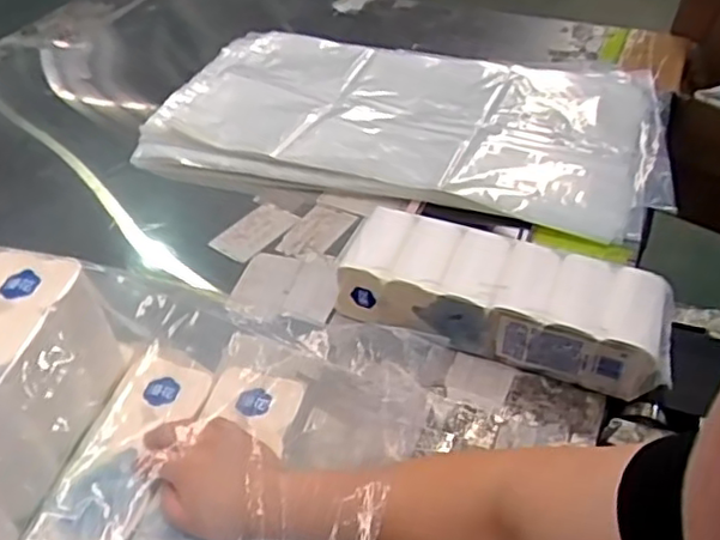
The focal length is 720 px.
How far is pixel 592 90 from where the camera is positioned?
1.34 metres

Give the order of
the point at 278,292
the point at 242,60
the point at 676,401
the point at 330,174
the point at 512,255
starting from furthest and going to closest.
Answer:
the point at 242,60 > the point at 330,174 > the point at 278,292 > the point at 512,255 > the point at 676,401

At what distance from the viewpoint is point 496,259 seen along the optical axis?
0.88 meters

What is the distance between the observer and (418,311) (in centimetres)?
87.5

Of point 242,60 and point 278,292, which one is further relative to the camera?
point 242,60

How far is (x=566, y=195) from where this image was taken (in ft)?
3.59

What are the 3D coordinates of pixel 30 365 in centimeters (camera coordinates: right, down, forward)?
(-25.9, 7.5, 56.8)

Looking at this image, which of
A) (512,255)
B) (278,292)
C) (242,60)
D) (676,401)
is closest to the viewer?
(676,401)

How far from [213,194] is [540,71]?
664mm

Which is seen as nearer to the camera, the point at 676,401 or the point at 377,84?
the point at 676,401

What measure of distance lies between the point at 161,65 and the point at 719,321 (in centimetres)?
114.6

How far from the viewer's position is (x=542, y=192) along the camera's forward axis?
1.10 metres

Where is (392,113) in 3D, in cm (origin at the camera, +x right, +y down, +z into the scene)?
(5.8, -28.0, 128.1)

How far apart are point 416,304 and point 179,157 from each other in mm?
550

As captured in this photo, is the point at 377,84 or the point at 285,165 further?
the point at 377,84

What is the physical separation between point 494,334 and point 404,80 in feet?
2.22

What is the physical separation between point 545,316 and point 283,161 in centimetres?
54.5

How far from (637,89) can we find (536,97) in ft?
0.66

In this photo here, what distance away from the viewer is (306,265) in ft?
3.32

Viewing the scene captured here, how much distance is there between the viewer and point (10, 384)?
55.5 centimetres

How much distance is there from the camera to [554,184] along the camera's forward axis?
111.1 centimetres

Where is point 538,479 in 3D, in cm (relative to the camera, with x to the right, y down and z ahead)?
(11.1, 13.1, 44.7)

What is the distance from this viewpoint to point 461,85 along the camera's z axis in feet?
4.41
